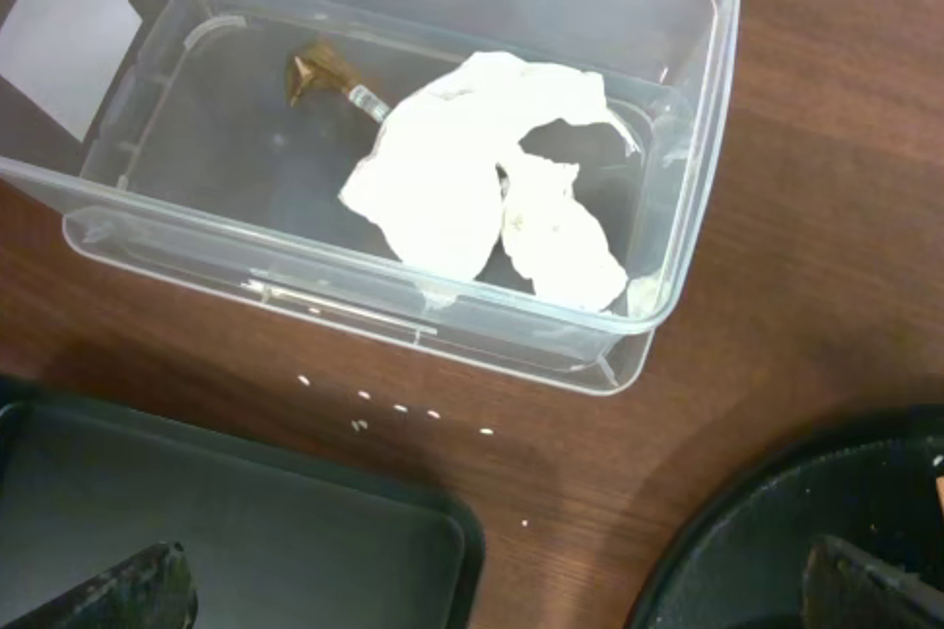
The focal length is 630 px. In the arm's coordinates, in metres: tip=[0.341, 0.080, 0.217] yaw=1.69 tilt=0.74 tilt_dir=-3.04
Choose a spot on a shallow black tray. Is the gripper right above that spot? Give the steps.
Shallow black tray: at (37, 478)
Where the gripper would land: (491, 546)
Error right in the image ~ -0.228 m
Error up in the image ~ 0.028 m
Image right, in the arm's axes = (cos(yaw), sin(yaw)) = (cos(1.69), sin(1.69)) = (-0.119, 0.993)
Image up, in the arm's axes = (-sin(yaw), cos(yaw)) = (-0.993, -0.119)
Move = error right * image right + error up * image up = -0.228 * (-0.119, 0.993) + 0.028 * (-0.993, -0.119) = (-0.001, -0.230) m
Goal = tip + move = (0.341, 0.080) + (-0.001, -0.230) = (0.340, -0.150) m
Distance to move = sqrt((-0.001)**2 + (-0.230)**2) = 0.230 m
Lined up (within 0.02 m)? 0.230 >= 0.02, so no
